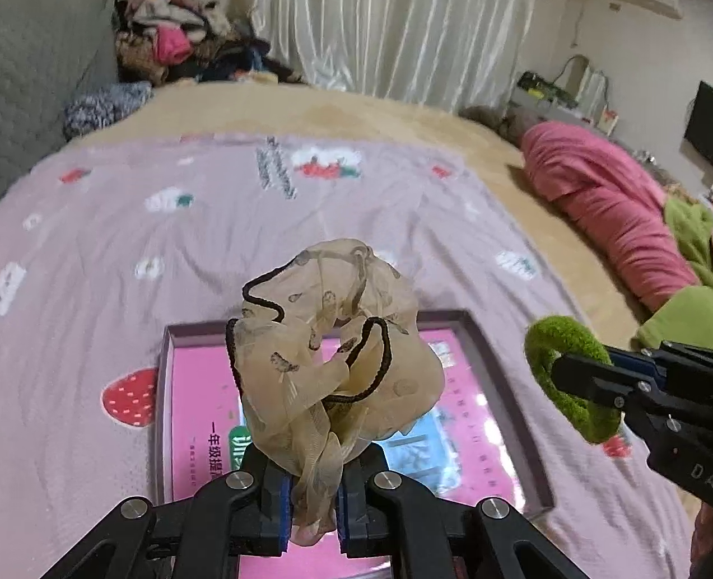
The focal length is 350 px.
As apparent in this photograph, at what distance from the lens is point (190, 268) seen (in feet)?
1.124

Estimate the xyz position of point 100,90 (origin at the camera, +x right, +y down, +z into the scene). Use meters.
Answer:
(-0.819, -0.707, 0.782)

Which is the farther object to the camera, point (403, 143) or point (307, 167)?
point (403, 143)

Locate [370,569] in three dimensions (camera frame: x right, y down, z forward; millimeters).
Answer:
(16, 195, 185)

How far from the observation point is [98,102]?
0.696 meters

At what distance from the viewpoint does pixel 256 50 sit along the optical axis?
146.8cm

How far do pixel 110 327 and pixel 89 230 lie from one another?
17.9cm

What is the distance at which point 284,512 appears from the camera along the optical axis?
6.6 cm

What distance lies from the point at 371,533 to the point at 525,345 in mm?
137

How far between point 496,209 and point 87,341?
68.0 cm

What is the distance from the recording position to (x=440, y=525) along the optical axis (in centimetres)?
6.0

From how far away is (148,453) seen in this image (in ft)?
0.677

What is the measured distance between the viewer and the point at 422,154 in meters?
0.765

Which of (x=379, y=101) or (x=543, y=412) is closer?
(x=543, y=412)

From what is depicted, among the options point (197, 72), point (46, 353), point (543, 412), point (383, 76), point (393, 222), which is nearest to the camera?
point (46, 353)

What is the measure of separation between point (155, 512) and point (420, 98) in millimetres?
2812

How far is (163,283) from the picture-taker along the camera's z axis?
0.321 m

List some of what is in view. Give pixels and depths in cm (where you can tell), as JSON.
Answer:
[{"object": "lilac strawberry-print blanket", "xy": [60, 287], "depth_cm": 28.0}, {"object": "pink tray", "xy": [508, 382], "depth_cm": 30.3}, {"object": "beige gauze scrunchie", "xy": [331, 354]}]
